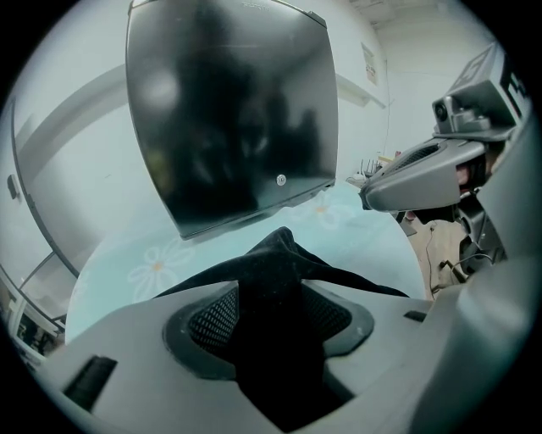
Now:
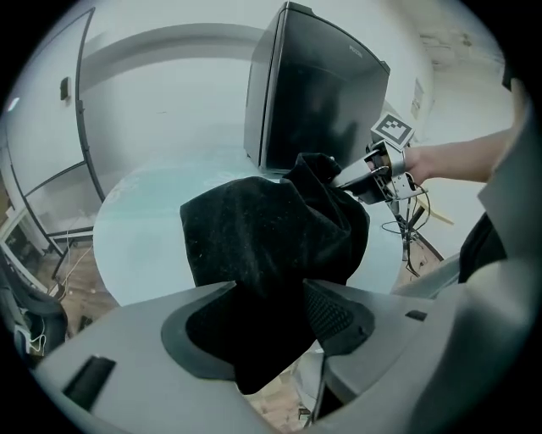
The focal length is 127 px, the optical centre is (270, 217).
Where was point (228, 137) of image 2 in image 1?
hidden
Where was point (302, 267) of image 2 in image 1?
moved
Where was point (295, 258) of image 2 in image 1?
moved
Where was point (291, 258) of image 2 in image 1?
moved
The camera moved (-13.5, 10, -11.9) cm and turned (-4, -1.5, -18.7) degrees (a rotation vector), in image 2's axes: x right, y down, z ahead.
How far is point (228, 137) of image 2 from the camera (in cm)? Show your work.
Same point in image 1: hidden, so can't triangulate
Depth by eye ~ 74.1 cm
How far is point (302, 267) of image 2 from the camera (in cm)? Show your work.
Same point in image 1: it moved, so can't triangulate
Depth by eye ~ 9.2 cm
